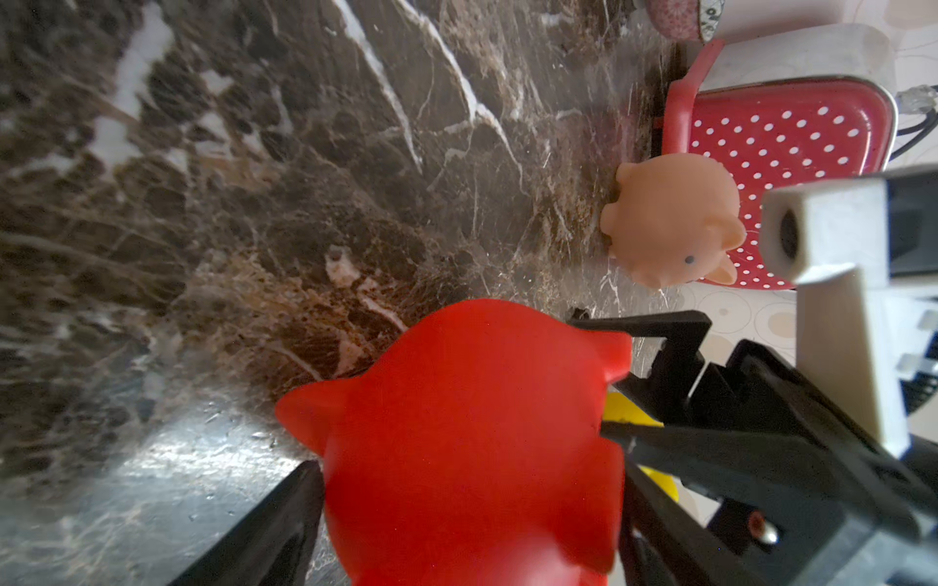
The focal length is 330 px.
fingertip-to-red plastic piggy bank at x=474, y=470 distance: 1.8 cm
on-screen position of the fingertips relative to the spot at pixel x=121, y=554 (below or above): above
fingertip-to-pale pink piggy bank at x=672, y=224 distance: 27.4 cm
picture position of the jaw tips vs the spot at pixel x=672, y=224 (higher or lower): lower
